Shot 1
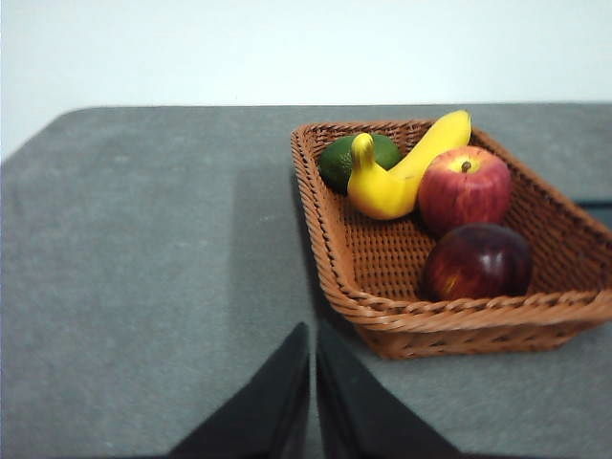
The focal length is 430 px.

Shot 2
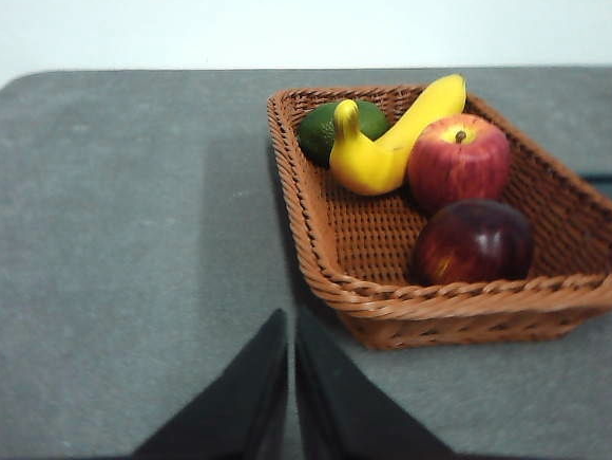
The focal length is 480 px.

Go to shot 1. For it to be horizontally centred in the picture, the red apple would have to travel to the left.
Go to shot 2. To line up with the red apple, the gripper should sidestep right.
